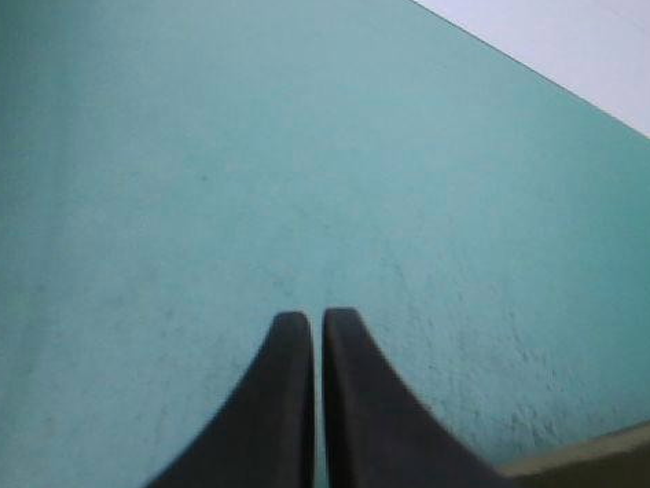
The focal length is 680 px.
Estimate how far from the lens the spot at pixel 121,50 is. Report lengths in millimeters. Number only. 412
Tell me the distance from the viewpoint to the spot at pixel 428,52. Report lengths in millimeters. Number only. 599
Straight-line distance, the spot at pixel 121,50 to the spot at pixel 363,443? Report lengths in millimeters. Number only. 385
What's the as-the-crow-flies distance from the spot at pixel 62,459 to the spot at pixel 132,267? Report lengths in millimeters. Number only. 99
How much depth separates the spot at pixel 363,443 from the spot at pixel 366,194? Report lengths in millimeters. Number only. 408
